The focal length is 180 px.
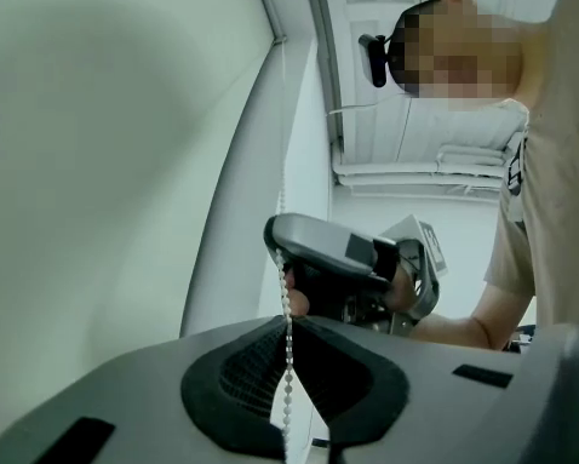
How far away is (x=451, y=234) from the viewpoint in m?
1.584

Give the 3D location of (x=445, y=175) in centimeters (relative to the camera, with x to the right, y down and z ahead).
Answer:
(153.1, -55.3, 143.6)

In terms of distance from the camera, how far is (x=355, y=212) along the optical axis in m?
1.938

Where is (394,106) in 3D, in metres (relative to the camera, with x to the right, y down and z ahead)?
(0.919, -1.101, 1.280)

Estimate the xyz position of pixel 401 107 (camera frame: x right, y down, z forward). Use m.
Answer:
(0.988, -1.095, 1.271)

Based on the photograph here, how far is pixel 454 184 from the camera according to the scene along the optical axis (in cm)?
158.4

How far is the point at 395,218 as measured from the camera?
1.803 m

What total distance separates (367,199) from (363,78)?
122.2 cm

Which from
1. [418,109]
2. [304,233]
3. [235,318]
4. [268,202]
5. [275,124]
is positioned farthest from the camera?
[418,109]

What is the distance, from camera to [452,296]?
138.4cm

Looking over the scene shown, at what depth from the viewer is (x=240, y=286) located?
27.5 cm

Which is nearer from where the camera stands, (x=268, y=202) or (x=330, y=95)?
(x=268, y=202)

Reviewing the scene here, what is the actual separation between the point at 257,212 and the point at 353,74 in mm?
1325

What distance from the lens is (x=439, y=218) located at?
1677 millimetres

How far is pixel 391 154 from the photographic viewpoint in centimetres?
179.4

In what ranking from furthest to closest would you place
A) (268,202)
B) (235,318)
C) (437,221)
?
(437,221) > (268,202) > (235,318)

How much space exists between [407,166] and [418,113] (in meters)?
0.514

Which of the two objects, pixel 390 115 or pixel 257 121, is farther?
pixel 390 115

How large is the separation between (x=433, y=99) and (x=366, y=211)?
1.266 m

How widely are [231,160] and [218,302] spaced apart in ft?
1.002

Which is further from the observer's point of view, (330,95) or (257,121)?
(330,95)

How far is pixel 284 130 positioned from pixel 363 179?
154.2 cm

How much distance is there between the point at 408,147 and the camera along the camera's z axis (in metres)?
1.642
